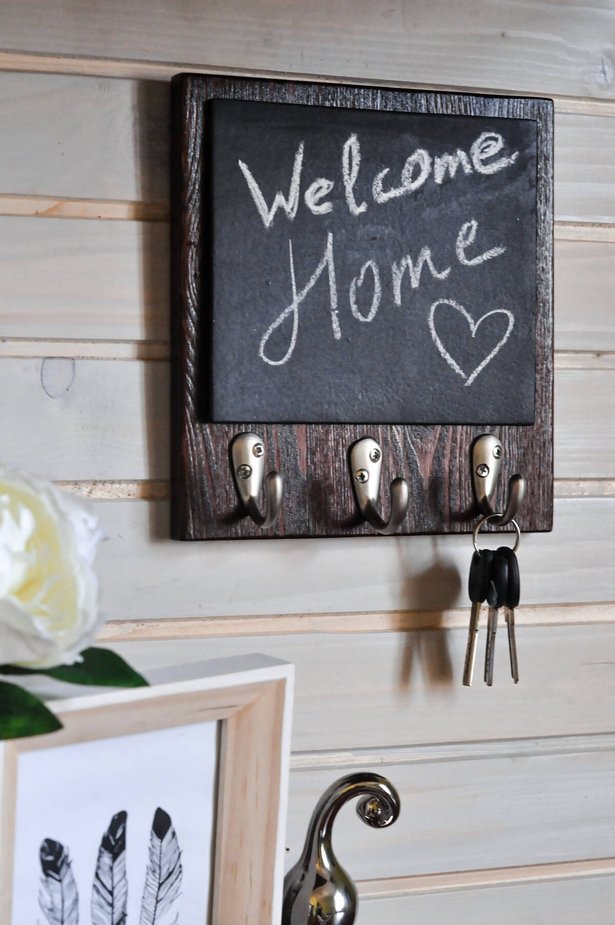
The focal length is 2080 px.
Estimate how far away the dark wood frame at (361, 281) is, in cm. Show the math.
Endpoints: (361, 87), (361, 535)
Actual size ≈ 19.9 cm
Size in the image = 535 − 87 = 448 px
Depth = focal length × actual size ÷ size in the image = 2080 × 19.9 ÷ 448 = 92.4 cm
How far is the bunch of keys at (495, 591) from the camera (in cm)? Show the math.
Endpoints: (495, 515), (490, 686)
Actual size ≈ 7.7 cm
Size in the image = √((495 − 490)² + (686 − 515)²) = 171 px
Depth = focal length × actual size ÷ size in the image = 2080 × 7.7 ÷ 171 = 93.7 cm
